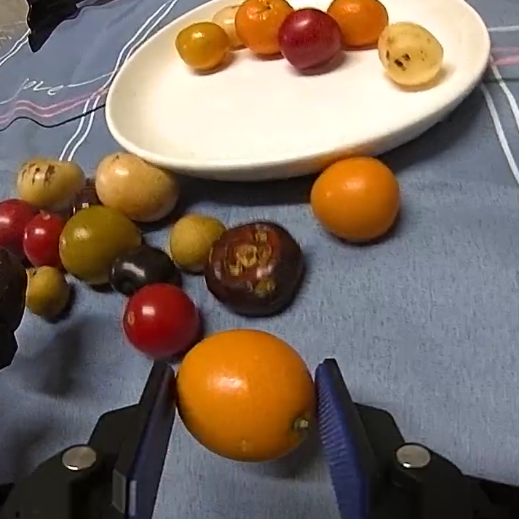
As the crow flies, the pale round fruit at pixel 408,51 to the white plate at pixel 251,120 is 0.104 m.
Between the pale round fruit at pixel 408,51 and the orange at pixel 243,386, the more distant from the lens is the pale round fruit.
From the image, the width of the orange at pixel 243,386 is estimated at 0.034 m.
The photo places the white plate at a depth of 0.266 m.
